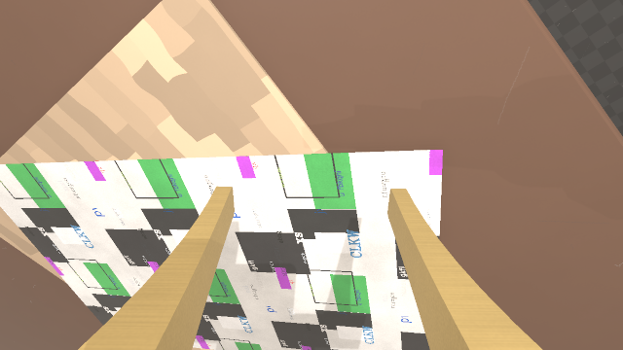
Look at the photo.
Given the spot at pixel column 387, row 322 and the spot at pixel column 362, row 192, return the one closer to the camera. The spot at pixel column 362, row 192.
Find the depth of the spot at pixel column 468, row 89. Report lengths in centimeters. 15.9 centimetres, roughly.
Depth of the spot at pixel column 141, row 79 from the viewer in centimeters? Its depth is about 18.5 centimetres.
